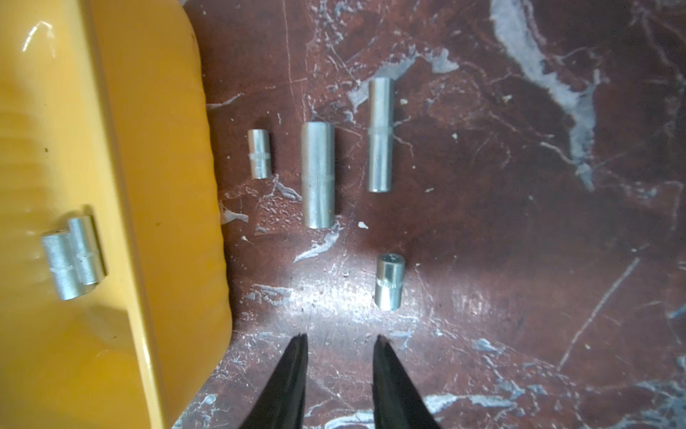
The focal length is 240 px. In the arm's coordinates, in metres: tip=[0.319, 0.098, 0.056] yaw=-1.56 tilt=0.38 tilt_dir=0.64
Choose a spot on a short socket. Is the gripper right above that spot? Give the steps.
Short socket: pixel (389, 261)
Spot straight below the gripper: (357, 292)
Gap right in the picture ≈ 0.017 m
Gap up in the picture ≈ 0.023 m
Picture right, in the arm's axes = (cos(yaw), sin(yaw)) = (cos(-1.56), sin(-1.56)) = (0.011, -1.000)
Picture up, in the arm's axes = (-sin(yaw), cos(yaw)) = (1.000, 0.011)
Move = gap right * picture right + gap up * picture up = 0.017 * (0.011, -1.000) + 0.023 * (1.000, 0.011) = (0.023, -0.017) m
New position = tip + move = (0.319, 0.098) + (0.023, -0.017) = (0.342, 0.081) m
Length of the move = sqrt(0.023^2 + (-0.017)^2) = 0.029 m
Lined up (within 0.02 m)? 0.029 >= 0.02, so no
